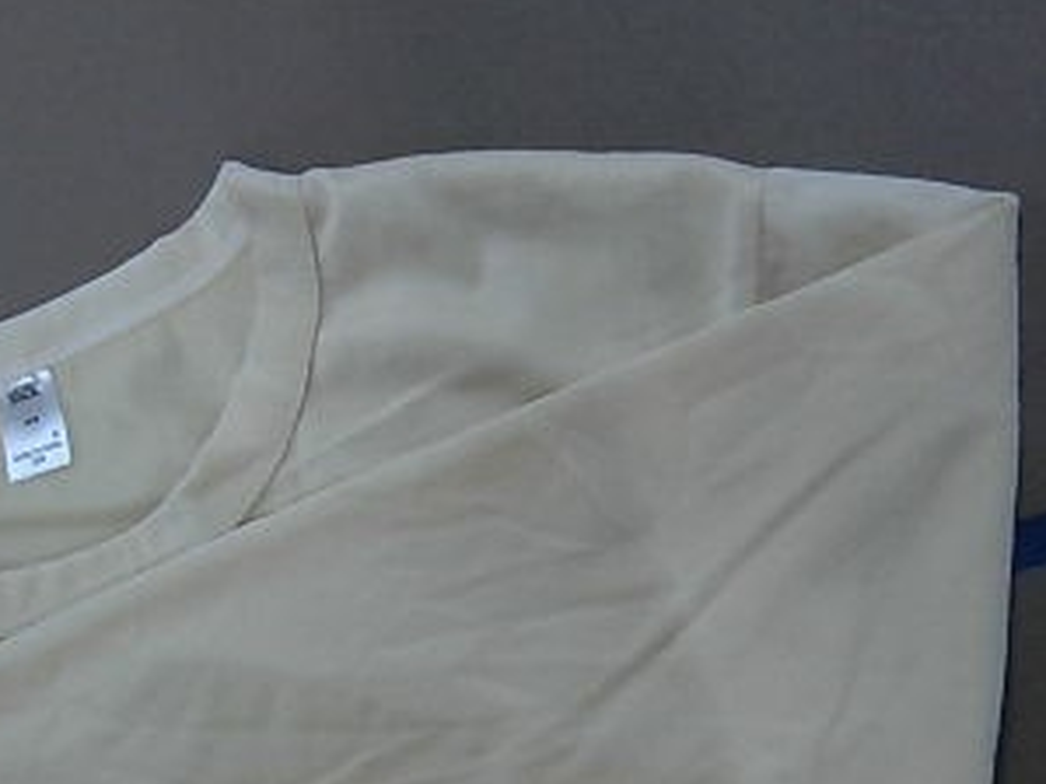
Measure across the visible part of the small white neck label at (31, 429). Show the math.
Physical span ≈ 2.6 cm
Endpoints: (21, 377), (41, 473)
Span in pixels = √((41 − 21)² + (473 − 377)²) = 98 px
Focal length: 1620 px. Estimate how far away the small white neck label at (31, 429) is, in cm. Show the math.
Distance from the camera = focal length × physical span ÷ span in pixels = 1620 × 2.6 ÷ 98 = 43.0 cm
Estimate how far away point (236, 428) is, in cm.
39.1
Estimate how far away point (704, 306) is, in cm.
34.0
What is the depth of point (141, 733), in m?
0.409
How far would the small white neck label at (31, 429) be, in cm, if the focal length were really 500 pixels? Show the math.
Distance from the camera = focal length × physical span ÷ span in pixels = 500 × 2.6 ÷ 98 = 13.3 cm
